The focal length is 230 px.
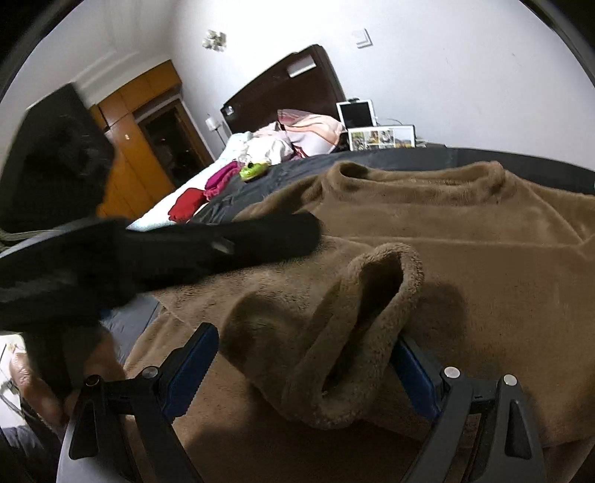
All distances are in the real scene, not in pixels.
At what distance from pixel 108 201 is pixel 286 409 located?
3693mm

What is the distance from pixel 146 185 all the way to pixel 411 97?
345.5 cm

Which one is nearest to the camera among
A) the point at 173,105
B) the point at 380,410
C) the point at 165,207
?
the point at 380,410

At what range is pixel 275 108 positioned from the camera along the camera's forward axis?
1.40m

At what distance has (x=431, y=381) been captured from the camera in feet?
0.21

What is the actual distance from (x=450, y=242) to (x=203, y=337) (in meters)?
0.19

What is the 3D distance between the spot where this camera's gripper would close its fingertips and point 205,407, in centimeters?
10.8

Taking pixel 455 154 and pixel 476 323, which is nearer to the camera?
pixel 476 323

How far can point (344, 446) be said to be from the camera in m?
0.10

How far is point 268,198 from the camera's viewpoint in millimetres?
315

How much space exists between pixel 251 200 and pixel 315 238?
387 millimetres

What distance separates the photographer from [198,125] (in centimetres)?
306.7

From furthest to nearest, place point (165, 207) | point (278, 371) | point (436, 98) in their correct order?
1. point (165, 207)
2. point (436, 98)
3. point (278, 371)

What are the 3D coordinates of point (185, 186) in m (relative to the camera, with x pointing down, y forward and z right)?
(-0.663, 1.783, -1.013)

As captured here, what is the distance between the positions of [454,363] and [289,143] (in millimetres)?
1484

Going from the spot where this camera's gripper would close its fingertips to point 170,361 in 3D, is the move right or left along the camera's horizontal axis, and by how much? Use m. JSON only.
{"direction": "left", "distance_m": 0.052}

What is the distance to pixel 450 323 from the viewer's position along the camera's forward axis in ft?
0.40

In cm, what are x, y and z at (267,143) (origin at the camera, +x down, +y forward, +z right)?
(-74.9, 131.9, -20.5)

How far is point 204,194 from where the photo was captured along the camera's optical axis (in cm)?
109.7

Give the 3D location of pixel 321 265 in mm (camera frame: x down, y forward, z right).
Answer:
(3, 181, 17)

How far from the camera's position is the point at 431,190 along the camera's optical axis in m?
0.21

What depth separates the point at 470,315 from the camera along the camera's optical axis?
0.381 feet

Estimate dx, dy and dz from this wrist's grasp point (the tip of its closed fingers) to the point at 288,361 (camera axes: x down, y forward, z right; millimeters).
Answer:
(20, -9, -7)

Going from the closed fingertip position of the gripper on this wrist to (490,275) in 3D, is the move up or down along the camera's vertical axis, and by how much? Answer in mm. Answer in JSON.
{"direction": "up", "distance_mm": 26}

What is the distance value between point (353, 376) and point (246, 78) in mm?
2060

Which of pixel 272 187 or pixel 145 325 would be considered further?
pixel 272 187

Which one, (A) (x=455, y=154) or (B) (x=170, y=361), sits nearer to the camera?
(B) (x=170, y=361)
